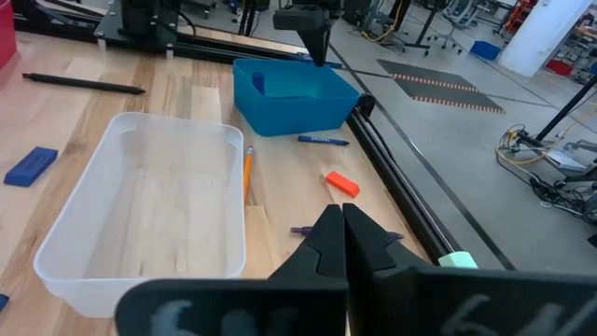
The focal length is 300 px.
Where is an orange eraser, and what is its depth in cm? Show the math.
Pixel: (337, 180)
Edge pixels: (328, 174), (358, 193)
Size in pixels = √((358 − 328)² + (193 − 174)²) = 36 px
True size ≈ 4.8 cm
Depth = focal length × true size / size in pixels = 300 × 4.8 / 36 = 40.0 cm
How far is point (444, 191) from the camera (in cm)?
203.0
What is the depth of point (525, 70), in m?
5.153
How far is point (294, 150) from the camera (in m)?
0.450
